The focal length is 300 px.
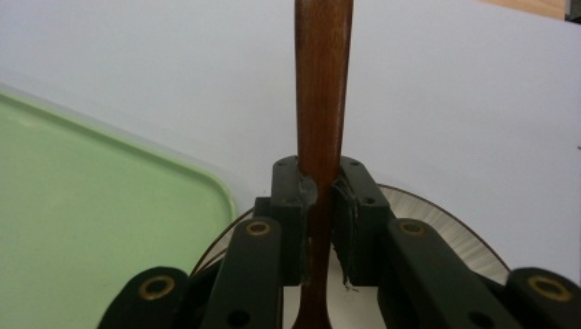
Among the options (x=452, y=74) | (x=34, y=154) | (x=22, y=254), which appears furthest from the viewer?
(x=452, y=74)

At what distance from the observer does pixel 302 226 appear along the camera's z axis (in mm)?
80

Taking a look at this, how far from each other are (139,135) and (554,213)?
0.932 feet

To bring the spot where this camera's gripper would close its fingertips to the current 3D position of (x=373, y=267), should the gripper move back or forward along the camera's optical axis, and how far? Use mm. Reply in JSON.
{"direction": "back", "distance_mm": 32}

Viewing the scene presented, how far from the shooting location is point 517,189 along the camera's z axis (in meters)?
0.196

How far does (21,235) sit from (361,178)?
0.701 ft

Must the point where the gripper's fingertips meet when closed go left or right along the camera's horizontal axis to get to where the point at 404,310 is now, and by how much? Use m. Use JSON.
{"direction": "right", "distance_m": 0.016}

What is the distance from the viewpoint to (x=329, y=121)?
0.085m

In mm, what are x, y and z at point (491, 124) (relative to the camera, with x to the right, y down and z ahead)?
(146, -29, 215)

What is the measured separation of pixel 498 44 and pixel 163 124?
0.272 m

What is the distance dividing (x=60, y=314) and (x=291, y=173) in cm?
16.7

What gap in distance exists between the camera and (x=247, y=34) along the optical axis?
24.9 centimetres

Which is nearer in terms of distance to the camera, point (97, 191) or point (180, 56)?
point (97, 191)

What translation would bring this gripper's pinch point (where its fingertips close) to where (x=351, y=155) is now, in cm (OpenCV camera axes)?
(3.4, -1.3, 9.5)

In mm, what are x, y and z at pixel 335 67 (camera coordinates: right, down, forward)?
(12, -25, 78)

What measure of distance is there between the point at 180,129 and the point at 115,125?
4.8cm

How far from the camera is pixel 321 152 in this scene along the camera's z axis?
90 millimetres

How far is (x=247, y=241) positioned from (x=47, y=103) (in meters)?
0.240

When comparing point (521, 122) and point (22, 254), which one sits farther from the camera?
point (521, 122)

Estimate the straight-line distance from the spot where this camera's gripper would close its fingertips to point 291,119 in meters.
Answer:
0.113

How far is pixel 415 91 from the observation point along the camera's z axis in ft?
0.744

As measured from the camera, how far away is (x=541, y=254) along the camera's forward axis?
0.180 meters

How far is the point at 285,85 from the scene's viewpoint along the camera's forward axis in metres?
0.230

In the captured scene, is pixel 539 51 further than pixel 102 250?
Yes

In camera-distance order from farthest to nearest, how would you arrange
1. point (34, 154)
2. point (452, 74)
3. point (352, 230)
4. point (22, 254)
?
point (452, 74)
point (34, 154)
point (22, 254)
point (352, 230)

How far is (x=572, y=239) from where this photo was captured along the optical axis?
0.184 m

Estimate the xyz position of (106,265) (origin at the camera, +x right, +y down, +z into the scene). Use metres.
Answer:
(-0.110, 0.060, 0.176)
